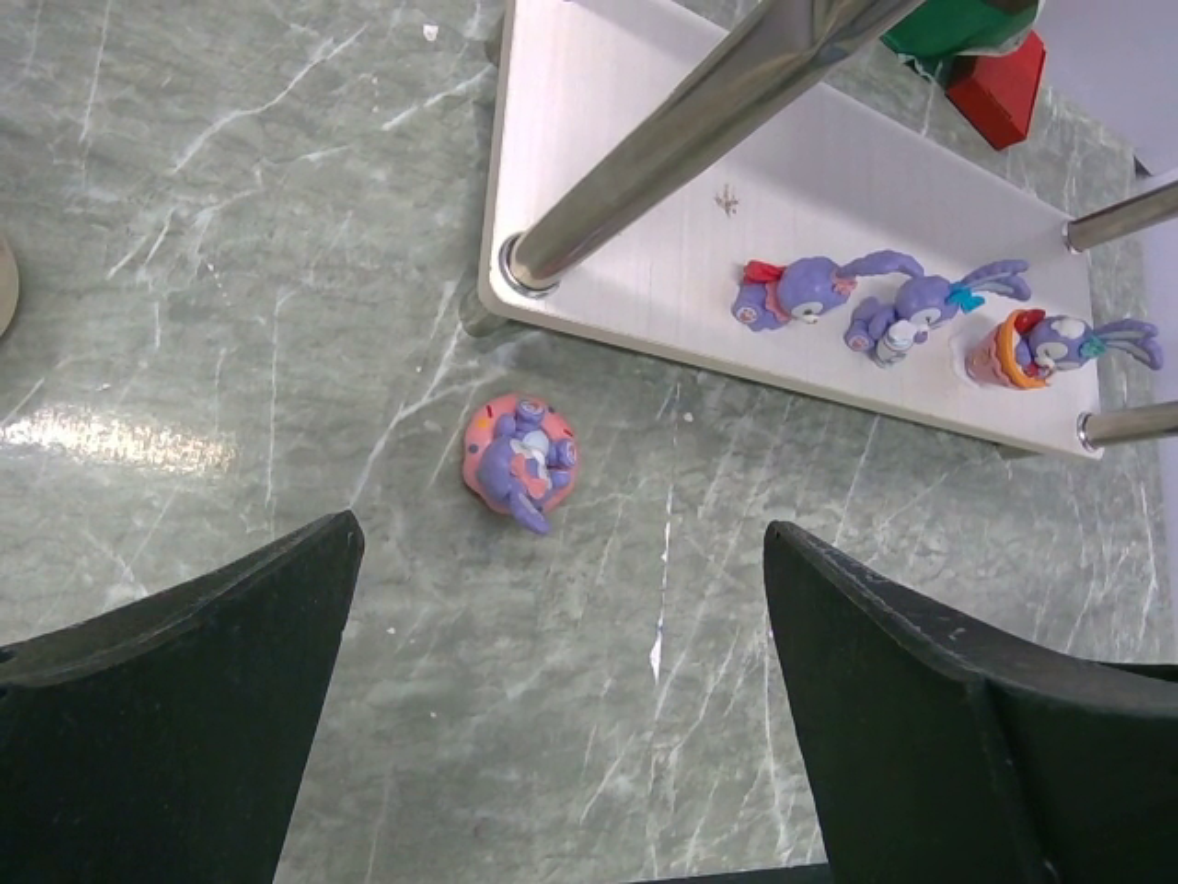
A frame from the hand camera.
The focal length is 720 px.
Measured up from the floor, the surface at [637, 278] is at 6.5 cm.
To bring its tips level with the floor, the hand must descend 20.9 cm.
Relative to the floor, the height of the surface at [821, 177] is 6.5 cm.
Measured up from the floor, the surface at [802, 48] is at 23.2 cm.
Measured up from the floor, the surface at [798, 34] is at 23.2 cm.
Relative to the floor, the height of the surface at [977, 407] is 6.5 cm.
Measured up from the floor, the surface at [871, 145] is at 6.5 cm.
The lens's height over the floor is 34.3 cm.
